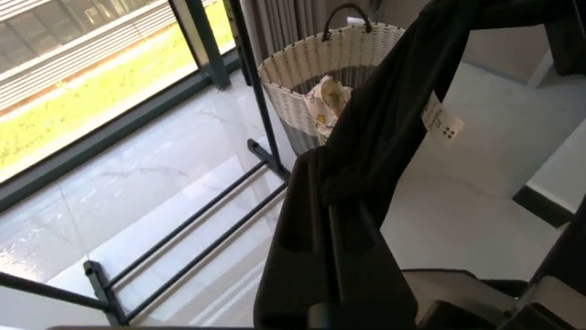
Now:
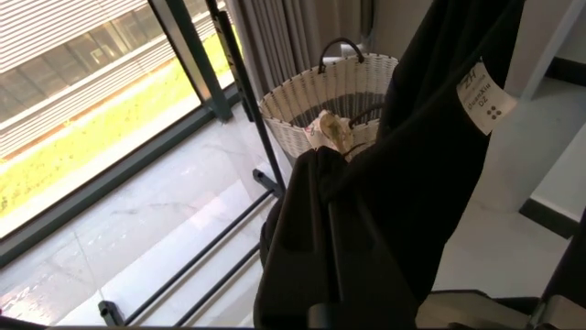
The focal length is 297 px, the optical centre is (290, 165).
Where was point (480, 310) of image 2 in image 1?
[465, 288]
